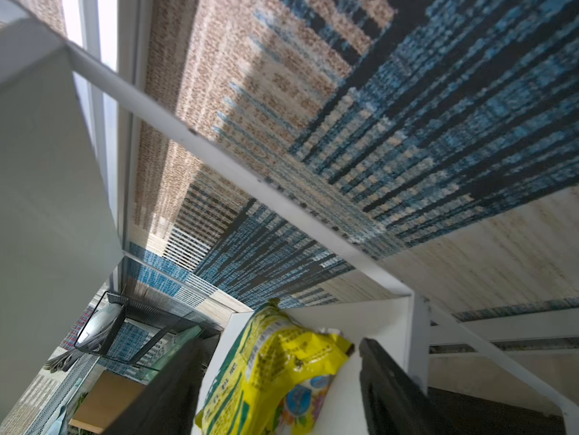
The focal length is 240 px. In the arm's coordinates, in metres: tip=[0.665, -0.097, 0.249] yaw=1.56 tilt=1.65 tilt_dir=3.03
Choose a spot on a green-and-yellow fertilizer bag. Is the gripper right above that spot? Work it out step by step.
Green-and-yellow fertilizer bag: at (278, 355)
Spot straight below the gripper: (282, 355)
Error right in the picture ≈ -0.017 m
Error up in the picture ≈ 0.018 m
Picture right, in the arm's axes = (cos(yaw), sin(yaw)) = (cos(1.56), sin(1.56)) = (0.011, 1.000)
Picture up, in the arm's axes = (-sin(yaw), cos(yaw)) = (-1.000, 0.011)
Move = error right × picture right + error up × picture up = -0.017 × (0.011, 1.000) + 0.018 × (-1.000, 0.011) = (-0.018, -0.017) m
New position = tip + move = (0.665, -0.097) + (-0.018, -0.017) = (0.647, -0.114) m
Distance to move = √((-0.018)² + (-0.017)²) = 0.025 m
Lined up (within 0.02 m)? 0.025 ≥ 0.02, so no
